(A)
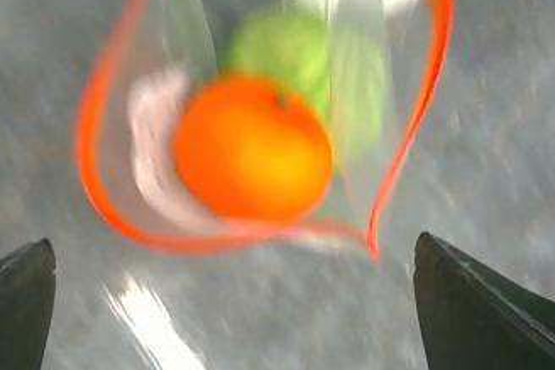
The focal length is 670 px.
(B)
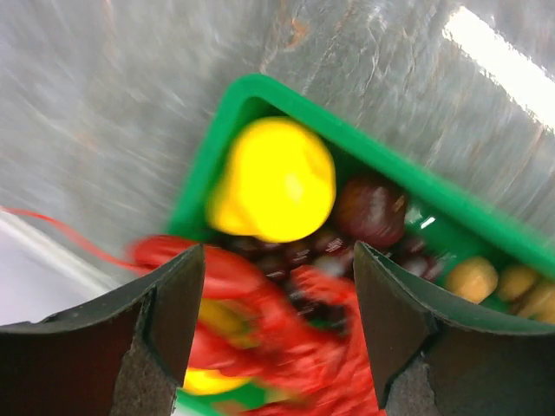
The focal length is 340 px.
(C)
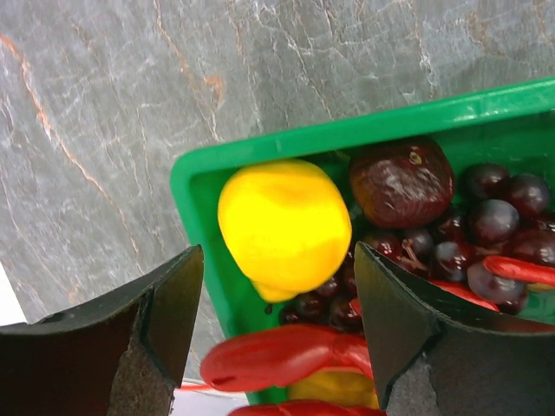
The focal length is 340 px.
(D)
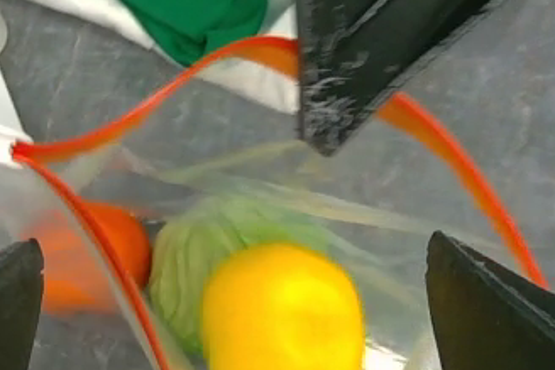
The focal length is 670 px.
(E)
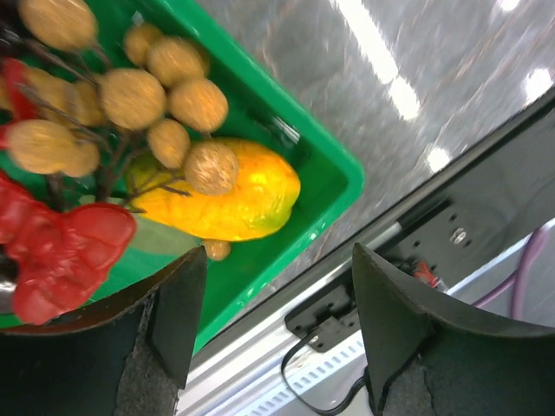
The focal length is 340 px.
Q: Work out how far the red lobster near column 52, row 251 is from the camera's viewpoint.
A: 171 mm
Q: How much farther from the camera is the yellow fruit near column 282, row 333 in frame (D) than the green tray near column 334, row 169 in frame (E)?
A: 36 mm
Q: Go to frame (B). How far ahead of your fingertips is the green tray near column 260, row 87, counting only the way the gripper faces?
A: 82 mm
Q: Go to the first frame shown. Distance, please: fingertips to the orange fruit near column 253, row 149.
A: 149 mm
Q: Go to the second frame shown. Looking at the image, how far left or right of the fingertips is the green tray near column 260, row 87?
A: left 10 mm
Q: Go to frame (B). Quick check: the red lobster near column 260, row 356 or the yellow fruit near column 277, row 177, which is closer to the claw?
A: the yellow fruit
